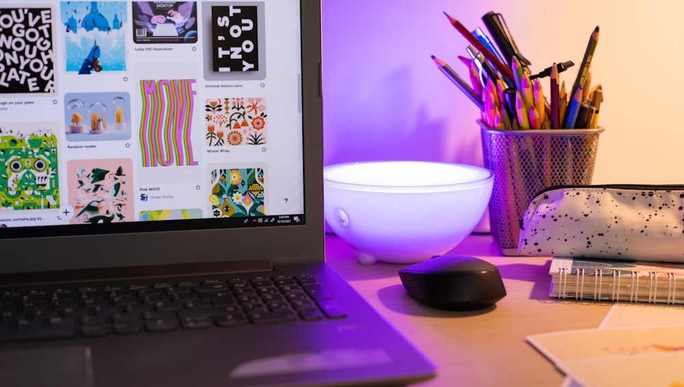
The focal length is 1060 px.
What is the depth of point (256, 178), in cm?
80.3
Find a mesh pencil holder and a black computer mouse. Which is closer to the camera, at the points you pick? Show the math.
Mesh pencil holder: pixel (532, 171), depth ≈ 88.5 cm
Black computer mouse: pixel (453, 283), depth ≈ 74.4 cm
Compare the depths: 74.4 < 88.5
Answer: black computer mouse
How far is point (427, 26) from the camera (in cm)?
96.7
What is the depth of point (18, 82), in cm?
76.5
